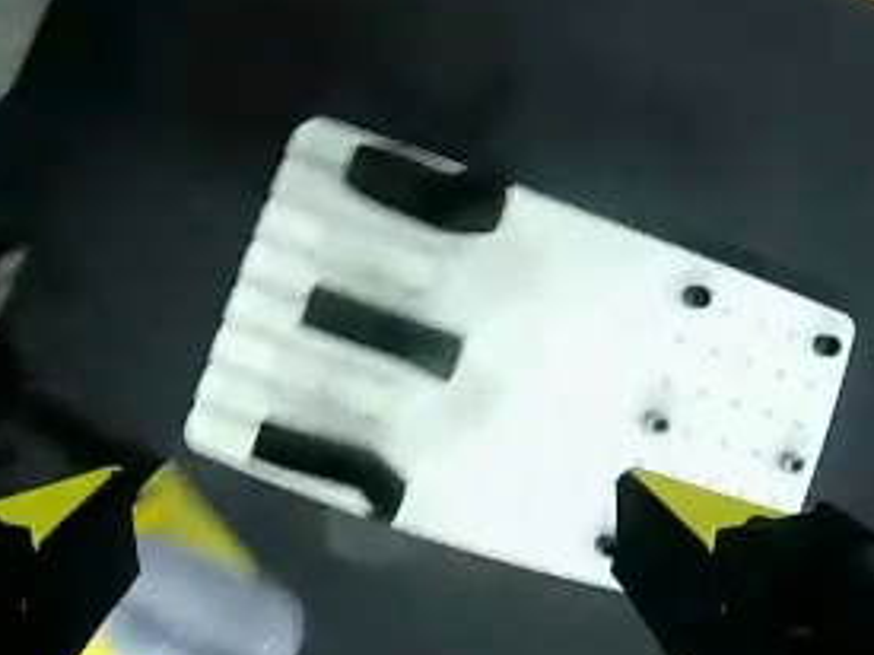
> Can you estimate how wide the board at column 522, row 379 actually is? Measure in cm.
16.3cm
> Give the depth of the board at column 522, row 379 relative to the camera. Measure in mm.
287mm
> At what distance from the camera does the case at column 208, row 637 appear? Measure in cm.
13.1cm
